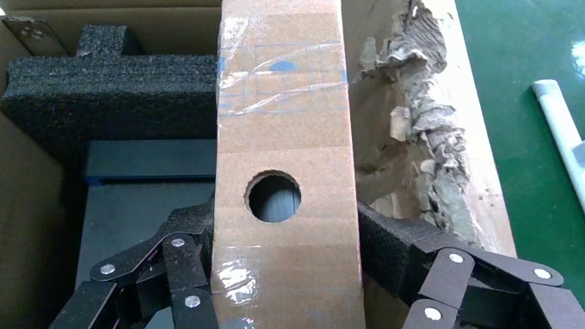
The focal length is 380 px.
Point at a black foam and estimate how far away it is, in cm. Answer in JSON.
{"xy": [130, 99], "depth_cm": 33.3}
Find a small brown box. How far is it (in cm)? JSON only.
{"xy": [284, 134], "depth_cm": 13.1}
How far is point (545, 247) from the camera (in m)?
1.222
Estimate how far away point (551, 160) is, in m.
1.313
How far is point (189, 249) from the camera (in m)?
0.110
